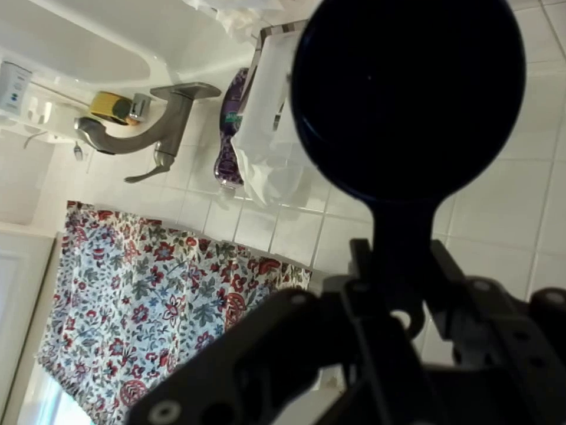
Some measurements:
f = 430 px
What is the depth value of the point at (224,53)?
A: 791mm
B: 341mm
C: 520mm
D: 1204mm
A
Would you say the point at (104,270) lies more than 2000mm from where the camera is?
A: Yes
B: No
B
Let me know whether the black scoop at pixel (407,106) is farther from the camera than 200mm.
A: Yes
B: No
B
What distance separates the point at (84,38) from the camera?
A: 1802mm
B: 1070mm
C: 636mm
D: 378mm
B
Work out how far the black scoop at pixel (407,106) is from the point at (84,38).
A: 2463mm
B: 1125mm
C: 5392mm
B
